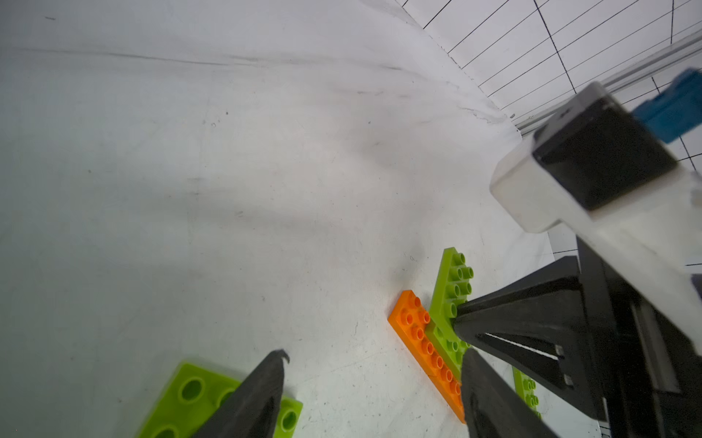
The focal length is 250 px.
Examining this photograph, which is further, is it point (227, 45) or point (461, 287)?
point (461, 287)

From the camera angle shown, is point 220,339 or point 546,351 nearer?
point 220,339

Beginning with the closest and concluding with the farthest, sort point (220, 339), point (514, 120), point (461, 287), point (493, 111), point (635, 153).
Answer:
point (635, 153) → point (220, 339) → point (461, 287) → point (493, 111) → point (514, 120)

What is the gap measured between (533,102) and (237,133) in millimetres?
730

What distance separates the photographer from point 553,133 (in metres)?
0.086

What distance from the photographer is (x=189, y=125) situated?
0.137m

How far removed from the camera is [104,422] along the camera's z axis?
0.092 metres

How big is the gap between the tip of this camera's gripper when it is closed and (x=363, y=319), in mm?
90

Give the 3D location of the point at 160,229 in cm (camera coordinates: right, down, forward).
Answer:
(-9.5, 0.5, 11.7)

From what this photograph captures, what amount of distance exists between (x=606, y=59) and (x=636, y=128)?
0.690 m

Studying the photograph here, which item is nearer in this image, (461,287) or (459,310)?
(459,310)

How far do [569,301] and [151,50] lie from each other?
0.250m

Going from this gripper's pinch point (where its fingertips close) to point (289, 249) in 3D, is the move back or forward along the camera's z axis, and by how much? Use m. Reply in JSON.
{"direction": "forward", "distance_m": 0.063}

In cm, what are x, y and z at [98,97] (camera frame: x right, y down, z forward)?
(-12.1, -5.3, 11.4)

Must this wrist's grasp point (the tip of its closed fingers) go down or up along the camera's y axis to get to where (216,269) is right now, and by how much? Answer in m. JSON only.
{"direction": "up", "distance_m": 0.026}

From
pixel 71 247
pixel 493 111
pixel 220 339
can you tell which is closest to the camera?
pixel 71 247

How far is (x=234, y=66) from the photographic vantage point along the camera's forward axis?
164mm

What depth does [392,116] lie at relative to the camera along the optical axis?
0.281 m

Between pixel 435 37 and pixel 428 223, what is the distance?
373mm

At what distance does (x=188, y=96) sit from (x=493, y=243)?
15.99 inches

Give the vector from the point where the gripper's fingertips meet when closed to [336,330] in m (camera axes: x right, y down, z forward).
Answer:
(-0.016, 0.020, 0.071)

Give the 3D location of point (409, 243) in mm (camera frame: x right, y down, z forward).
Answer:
(49, 22, 243)

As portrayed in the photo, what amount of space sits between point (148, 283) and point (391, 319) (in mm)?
156

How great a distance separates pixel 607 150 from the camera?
0.077 metres

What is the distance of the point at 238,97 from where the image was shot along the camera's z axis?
0.527ft

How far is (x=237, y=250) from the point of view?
0.138 meters

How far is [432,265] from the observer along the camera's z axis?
26.0cm
